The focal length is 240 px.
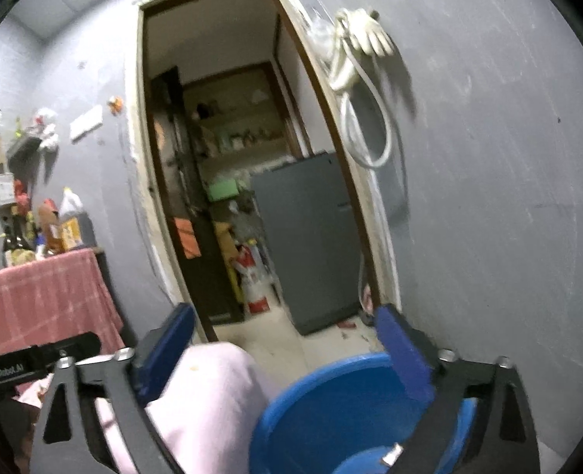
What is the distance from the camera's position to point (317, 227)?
1120 millimetres

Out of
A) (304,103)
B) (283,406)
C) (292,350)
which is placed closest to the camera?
(283,406)

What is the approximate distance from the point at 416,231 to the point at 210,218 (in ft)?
4.162

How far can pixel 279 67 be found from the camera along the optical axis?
68.02 inches

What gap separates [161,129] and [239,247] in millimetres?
1055

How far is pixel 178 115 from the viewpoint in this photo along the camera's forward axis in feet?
4.600

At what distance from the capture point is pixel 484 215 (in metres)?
0.415

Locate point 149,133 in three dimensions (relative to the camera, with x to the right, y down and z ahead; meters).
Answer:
(-0.522, -0.387, 0.706)

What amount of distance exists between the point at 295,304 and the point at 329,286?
0.192 meters

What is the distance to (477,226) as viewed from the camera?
0.447 m

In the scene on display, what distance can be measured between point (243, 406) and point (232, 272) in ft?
4.739

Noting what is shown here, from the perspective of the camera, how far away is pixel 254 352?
115.0 cm

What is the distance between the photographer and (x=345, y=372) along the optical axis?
318 mm

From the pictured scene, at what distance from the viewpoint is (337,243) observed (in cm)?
114.1

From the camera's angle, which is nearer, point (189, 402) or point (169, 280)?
point (189, 402)

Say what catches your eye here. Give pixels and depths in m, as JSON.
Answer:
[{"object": "round blue plastic tub", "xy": [346, 410], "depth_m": 0.321}]

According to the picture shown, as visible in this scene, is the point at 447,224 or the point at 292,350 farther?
the point at 292,350

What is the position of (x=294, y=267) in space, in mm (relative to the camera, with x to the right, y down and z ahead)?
(12, 144, 1114)
